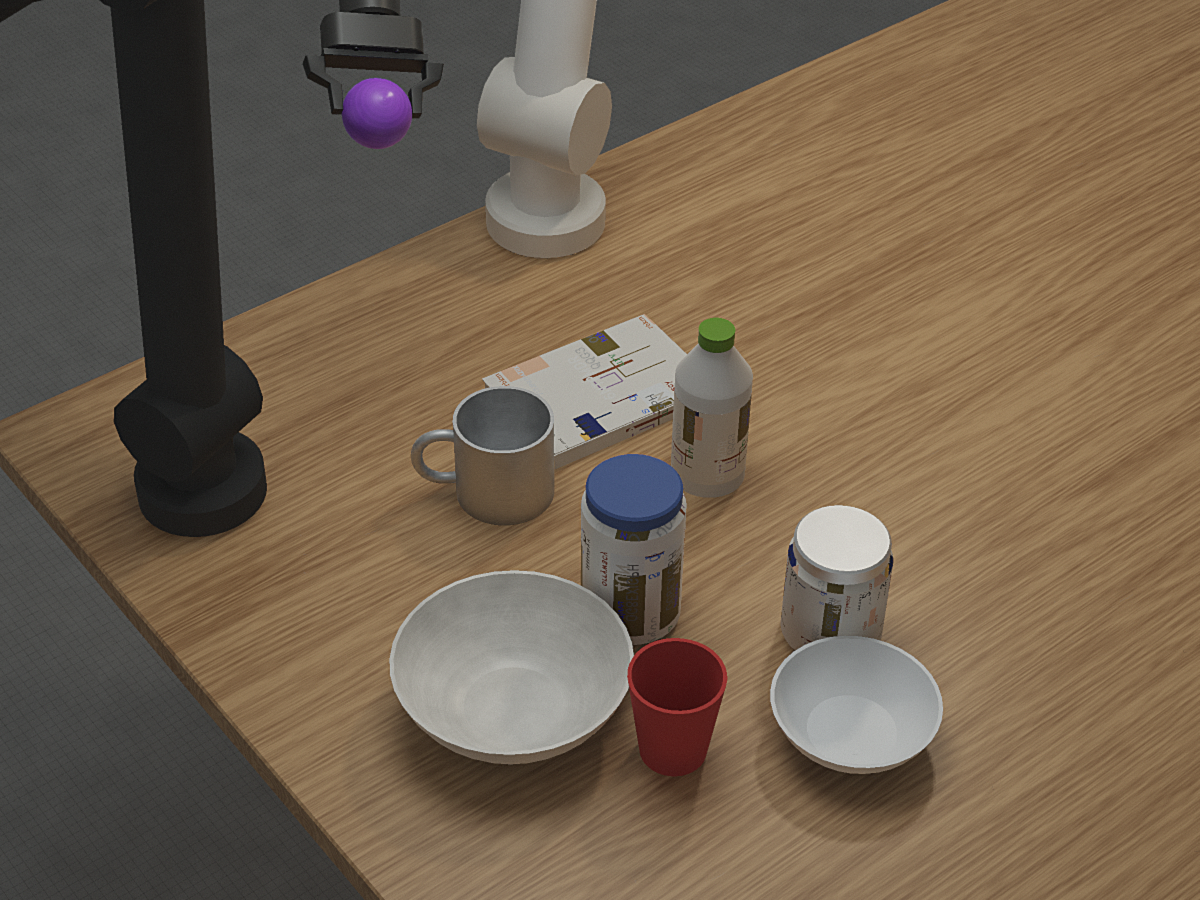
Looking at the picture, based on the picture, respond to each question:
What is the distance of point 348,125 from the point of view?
5.274ft

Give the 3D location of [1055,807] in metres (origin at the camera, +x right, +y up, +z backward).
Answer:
(0.336, -0.264, -1.480)

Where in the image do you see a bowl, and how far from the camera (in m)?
(511, 666), 1.570 m

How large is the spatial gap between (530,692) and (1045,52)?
3.619 ft

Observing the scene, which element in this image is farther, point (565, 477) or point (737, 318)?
point (737, 318)

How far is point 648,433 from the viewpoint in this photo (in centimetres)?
177.9

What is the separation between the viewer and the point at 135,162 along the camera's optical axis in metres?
1.439

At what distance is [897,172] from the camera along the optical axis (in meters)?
2.082

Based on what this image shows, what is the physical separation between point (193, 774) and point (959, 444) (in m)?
1.025

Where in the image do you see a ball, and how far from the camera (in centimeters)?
(376, 113), 159.5 centimeters

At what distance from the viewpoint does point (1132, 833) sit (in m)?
1.463

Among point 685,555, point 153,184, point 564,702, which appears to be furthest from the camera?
point 685,555

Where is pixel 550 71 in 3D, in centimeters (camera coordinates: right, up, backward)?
(-4.6, 35.2, -186.3)

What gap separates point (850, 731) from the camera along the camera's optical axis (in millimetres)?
1525

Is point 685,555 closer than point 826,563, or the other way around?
point 826,563

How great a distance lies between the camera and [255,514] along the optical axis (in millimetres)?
1697

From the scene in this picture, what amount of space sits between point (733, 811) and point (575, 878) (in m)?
0.130

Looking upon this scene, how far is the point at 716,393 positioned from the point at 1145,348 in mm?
477

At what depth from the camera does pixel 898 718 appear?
1532 millimetres
